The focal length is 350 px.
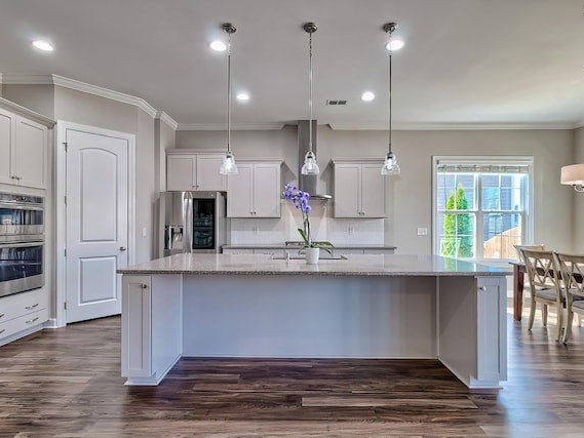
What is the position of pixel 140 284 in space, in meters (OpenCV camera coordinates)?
(-1.06, 0.46, 2.39)

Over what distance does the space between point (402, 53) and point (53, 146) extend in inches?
149

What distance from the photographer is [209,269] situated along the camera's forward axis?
2.35m

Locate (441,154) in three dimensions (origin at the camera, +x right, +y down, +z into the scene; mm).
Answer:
(2431, -1050, 5667)

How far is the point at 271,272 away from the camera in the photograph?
91.5 inches

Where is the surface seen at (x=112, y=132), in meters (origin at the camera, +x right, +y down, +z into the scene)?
(-2.22, -1.06, 4.23)

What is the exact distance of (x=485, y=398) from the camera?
2.32 m

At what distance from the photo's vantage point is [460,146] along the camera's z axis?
5.67 meters

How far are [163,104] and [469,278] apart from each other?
4.20 meters

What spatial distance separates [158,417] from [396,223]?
14.9 feet

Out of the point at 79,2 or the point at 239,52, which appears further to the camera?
the point at 239,52

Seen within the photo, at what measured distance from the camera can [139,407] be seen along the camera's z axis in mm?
2152

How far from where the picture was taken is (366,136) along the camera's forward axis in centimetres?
566

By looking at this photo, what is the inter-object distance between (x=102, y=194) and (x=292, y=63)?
269cm

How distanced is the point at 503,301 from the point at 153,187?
4.43 m

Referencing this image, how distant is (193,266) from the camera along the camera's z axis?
97.5 inches

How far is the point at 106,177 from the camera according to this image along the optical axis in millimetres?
4162

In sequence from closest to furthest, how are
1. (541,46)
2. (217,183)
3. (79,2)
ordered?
(79,2) < (541,46) < (217,183)

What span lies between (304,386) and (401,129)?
14.7 ft

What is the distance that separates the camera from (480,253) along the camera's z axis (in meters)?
5.73

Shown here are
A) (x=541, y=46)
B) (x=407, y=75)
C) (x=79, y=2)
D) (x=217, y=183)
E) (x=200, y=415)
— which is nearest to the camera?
(x=200, y=415)

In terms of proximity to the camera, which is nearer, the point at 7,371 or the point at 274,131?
the point at 7,371

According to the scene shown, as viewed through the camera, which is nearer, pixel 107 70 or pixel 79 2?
pixel 79 2
